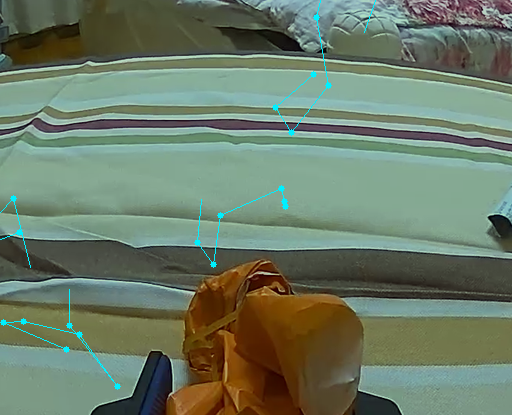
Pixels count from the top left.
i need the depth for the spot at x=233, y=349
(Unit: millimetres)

Roughly 97mm from the viewpoint.

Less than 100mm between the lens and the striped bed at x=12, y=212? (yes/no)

No.

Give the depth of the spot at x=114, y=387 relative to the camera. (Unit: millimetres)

Roughly 142mm from the viewpoint.

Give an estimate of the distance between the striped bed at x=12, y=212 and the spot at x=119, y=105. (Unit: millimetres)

About 125mm, straight-line.

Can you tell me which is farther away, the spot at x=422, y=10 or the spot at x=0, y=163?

The spot at x=422, y=10 is the more distant one.

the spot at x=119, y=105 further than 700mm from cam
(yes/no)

No.

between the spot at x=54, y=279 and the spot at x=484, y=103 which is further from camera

The farther one is the spot at x=484, y=103.

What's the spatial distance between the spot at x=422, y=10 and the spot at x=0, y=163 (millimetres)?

I get 604mm.

